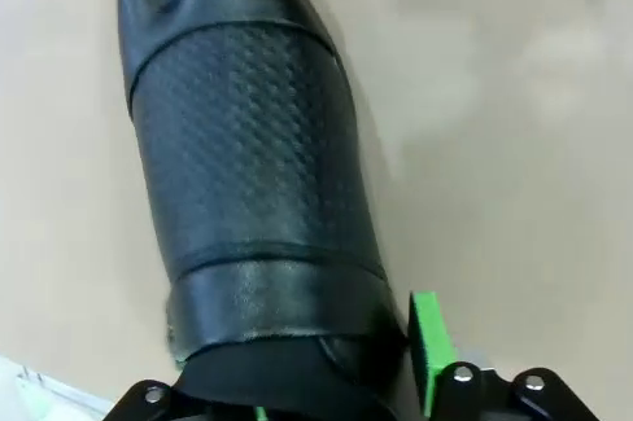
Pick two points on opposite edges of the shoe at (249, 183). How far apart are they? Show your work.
Physical span ≈ 6.9 cm
Edge pixels: (151, 201), (358, 165)
Span in the image = sqrt((358 - 151)^2 + (201 - 165)^2) = 210 px
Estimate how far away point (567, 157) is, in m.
0.168
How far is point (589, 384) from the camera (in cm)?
19.7
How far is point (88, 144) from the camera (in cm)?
21.5
